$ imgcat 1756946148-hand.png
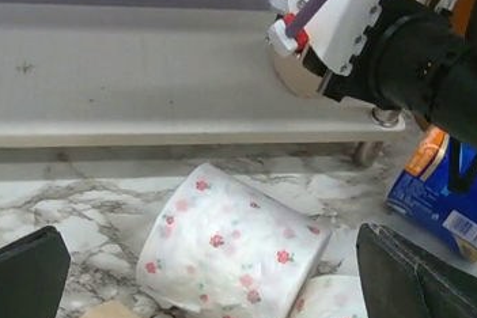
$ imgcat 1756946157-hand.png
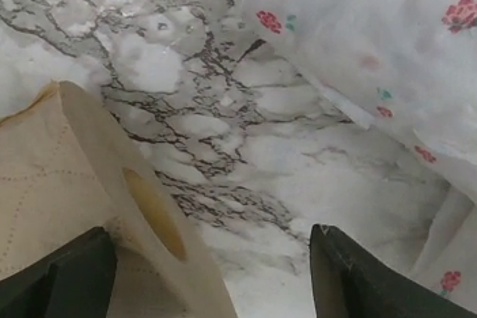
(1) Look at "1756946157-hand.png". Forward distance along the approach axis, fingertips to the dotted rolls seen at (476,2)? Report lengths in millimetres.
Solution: 34
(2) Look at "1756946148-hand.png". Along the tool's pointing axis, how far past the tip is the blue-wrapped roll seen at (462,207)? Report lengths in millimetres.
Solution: 189
